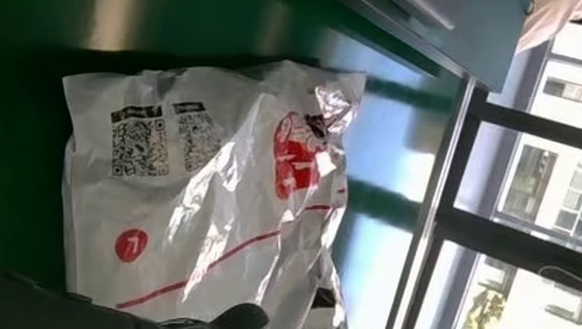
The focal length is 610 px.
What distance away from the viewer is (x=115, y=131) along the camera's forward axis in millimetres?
341

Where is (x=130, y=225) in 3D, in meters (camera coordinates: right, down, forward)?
(-0.090, 0.035, 0.346)

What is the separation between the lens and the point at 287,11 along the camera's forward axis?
486 mm

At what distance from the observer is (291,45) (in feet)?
1.660

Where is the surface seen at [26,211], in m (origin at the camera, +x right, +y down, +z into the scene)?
(-0.149, 0.027, 0.352)

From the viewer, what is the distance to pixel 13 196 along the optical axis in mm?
342

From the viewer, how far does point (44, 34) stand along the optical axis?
0.328 metres

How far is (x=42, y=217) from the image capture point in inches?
14.26

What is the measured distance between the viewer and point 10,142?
331mm

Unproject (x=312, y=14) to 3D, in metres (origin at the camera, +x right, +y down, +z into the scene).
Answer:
(0.020, -0.125, 0.517)

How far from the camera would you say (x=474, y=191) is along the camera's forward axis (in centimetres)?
350.7

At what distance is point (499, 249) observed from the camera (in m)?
3.145
